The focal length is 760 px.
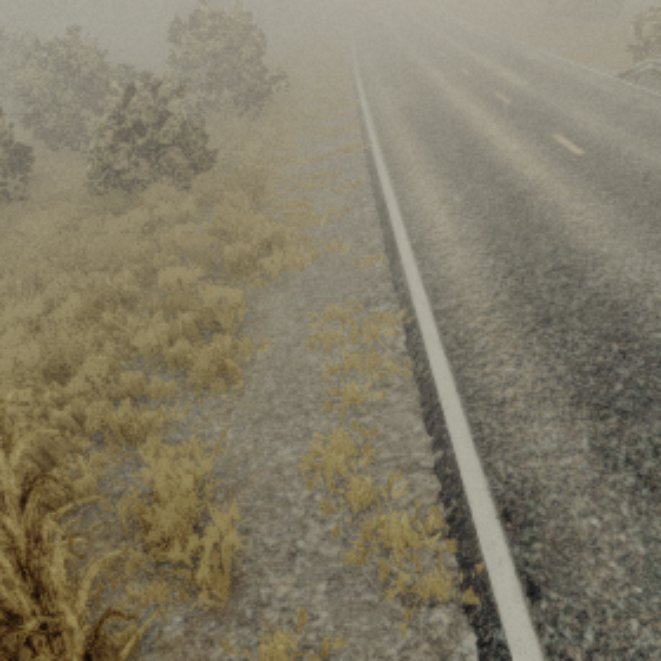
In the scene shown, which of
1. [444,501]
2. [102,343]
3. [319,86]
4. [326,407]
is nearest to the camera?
[444,501]

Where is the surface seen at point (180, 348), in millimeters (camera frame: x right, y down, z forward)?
(-1632, 131, 8629)

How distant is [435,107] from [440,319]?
41.2 ft

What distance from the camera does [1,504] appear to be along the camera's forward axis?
531 cm

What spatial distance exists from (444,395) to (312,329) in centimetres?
244

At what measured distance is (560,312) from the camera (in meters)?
7.99

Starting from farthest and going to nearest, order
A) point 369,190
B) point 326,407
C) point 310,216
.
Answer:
1. point 369,190
2. point 310,216
3. point 326,407

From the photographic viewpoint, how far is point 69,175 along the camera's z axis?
1815cm

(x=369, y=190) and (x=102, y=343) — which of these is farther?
(x=369, y=190)

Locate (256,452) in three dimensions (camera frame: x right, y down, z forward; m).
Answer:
(-0.64, 1.03, 7.03)

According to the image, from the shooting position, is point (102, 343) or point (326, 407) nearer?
point (326, 407)

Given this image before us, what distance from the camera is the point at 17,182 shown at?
1593cm

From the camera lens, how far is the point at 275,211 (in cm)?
1345

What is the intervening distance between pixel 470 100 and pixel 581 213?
10.2m

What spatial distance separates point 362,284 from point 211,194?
603cm

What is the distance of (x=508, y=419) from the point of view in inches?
257

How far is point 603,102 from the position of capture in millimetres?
17241

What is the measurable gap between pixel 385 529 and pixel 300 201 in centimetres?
904

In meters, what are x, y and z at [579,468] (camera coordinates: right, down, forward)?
(1.89, 1.00, 5.78)

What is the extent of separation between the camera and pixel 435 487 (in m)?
6.14

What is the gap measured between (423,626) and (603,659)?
1119 millimetres

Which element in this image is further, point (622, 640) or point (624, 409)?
point (624, 409)
